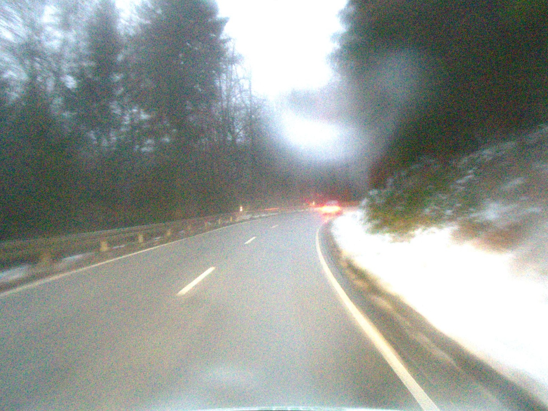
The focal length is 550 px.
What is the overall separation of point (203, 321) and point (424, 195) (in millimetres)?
14011

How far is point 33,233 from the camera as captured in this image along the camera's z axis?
70.4 feet

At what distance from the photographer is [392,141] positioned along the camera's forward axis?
32.6m

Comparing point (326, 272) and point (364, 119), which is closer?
point (326, 272)

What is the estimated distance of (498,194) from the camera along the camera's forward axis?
523 inches

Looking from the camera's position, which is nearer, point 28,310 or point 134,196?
point 28,310

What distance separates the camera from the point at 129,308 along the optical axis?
859 centimetres

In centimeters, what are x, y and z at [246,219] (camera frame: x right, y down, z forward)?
(-225, 108, 4445)

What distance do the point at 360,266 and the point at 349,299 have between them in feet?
12.9

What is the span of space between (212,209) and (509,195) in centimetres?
4004

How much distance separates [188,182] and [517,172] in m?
33.2

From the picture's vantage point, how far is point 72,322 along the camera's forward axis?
7634 millimetres

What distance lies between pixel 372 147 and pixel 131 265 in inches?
1137

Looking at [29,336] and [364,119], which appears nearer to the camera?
[29,336]

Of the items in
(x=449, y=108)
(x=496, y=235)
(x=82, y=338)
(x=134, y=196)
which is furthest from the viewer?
(x=134, y=196)

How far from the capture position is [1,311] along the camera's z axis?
866 centimetres

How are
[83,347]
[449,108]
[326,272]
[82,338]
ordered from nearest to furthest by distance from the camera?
[83,347]
[82,338]
[326,272]
[449,108]

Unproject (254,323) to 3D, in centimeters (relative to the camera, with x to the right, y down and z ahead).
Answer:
(-26, 150, 738)

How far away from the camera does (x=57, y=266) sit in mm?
13255

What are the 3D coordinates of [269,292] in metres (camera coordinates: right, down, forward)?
(-0.08, 1.53, 10.15)

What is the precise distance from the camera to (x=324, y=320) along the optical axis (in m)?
7.78

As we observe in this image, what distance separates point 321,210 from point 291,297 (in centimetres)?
5007

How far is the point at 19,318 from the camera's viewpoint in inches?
305
